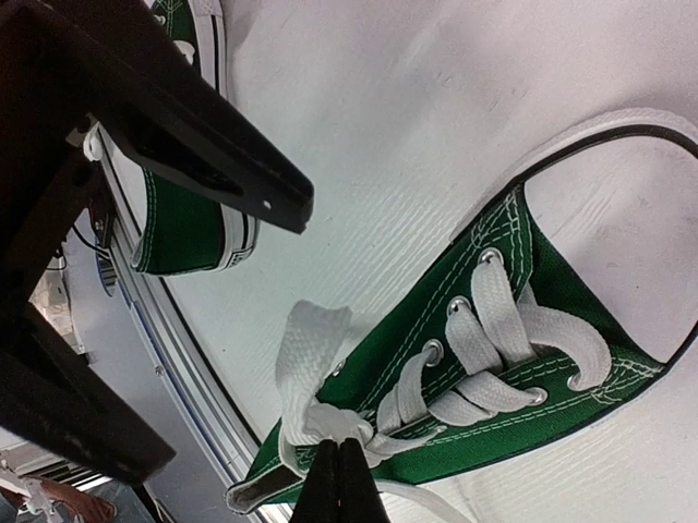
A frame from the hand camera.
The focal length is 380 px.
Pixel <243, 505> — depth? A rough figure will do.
About 7 inches.
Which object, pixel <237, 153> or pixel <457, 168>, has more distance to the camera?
It's pixel <457, 168>.
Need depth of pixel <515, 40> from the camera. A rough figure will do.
The camera is 5 inches from pixel <515, 40>.
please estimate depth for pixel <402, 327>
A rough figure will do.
5 inches, roughly.
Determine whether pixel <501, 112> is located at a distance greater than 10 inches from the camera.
No.
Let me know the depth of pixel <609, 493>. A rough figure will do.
It's roughly 5 inches from the lens.
